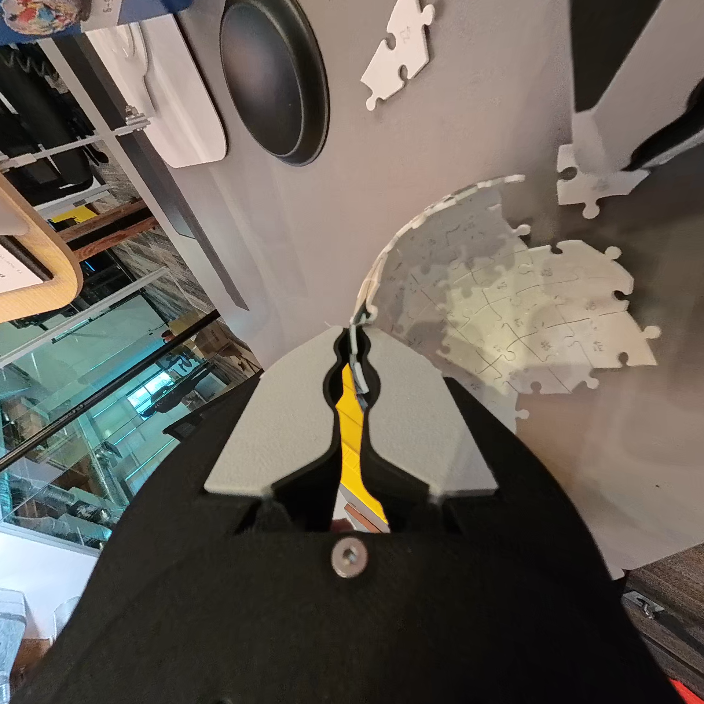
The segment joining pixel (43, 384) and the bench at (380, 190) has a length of 228.3 in.
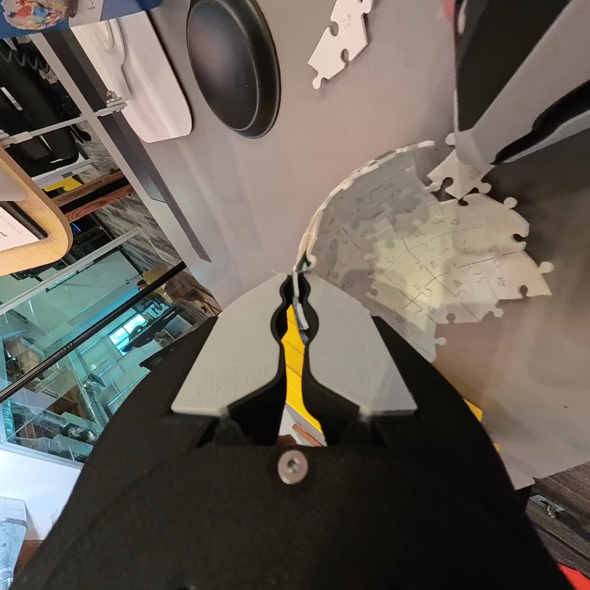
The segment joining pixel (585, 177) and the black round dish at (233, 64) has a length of 8.4 in.
